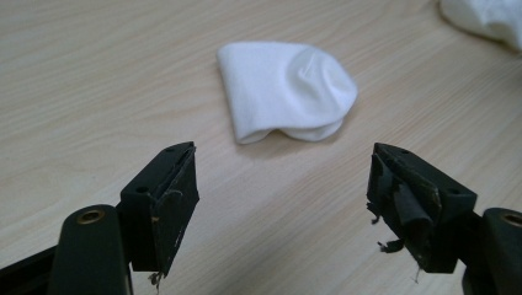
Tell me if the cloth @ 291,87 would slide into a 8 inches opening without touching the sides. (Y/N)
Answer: Y
